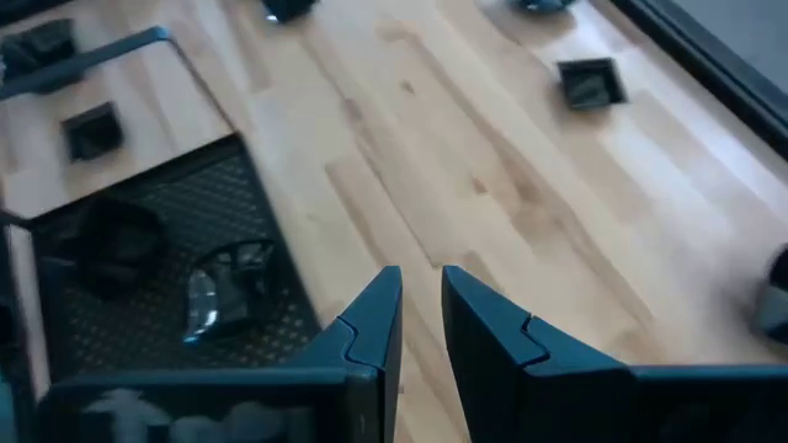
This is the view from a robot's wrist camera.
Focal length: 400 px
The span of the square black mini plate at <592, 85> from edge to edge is 6cm.
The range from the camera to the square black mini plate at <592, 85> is 43cm.
